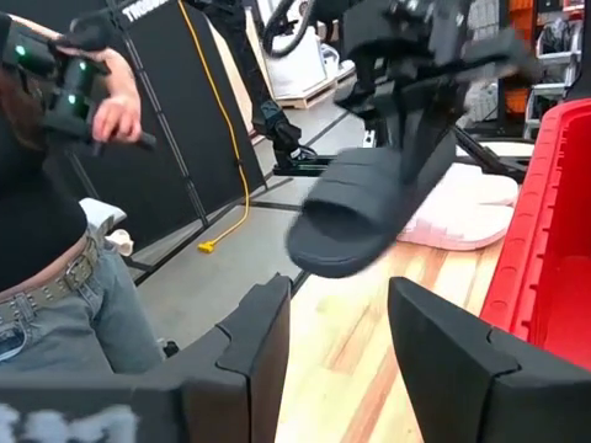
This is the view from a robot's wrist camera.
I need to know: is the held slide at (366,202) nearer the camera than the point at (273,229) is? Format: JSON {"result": true}
